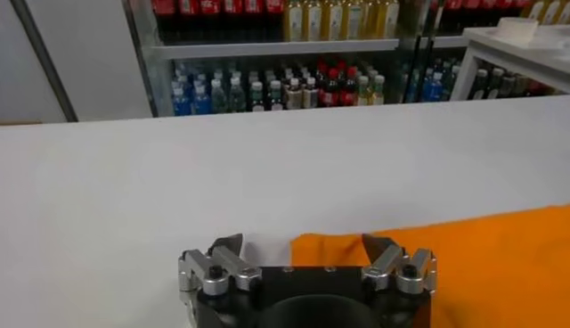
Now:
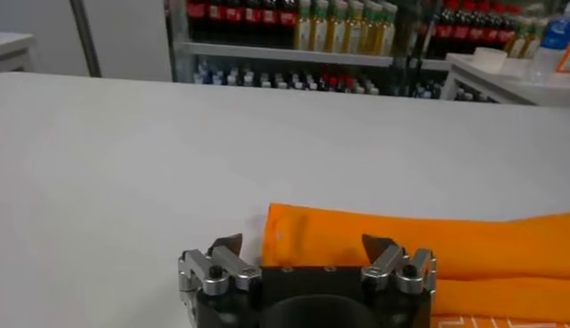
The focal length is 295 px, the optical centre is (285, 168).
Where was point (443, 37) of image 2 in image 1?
[454, 9]
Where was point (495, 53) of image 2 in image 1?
[524, 23]
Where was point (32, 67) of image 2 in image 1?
out of view
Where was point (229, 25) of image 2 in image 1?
[206, 20]
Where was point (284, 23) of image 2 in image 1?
[271, 11]
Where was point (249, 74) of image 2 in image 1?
[236, 75]
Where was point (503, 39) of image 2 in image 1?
[520, 4]
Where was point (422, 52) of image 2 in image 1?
[434, 29]
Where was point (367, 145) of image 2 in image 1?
[450, 200]
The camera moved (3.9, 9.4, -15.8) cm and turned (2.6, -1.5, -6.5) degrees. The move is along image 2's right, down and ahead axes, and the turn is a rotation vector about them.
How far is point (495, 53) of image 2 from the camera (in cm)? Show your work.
In image 1: (524, 23)
Lens distortion: small
Without the rotation = (524, 23) rotated by (-2.6, 1.5, 6.5) degrees = (547, 64)
Parallax in x = 547 - 495 = 52 px
Pixels from centre = 547 - 285 = 262 px
Depth = (focal length × move right - pixels from centre × move ahead) / parallax = (295 × 3.9 - 262 × (-15.8)) / 52 = (1150.5 - (-4139.6)) / 52 = 5290.1 / 52 = 101.7 cm
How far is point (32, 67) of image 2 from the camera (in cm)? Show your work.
In image 1: out of view, so can't triangulate
Estimated depth ≈ 83.1 cm
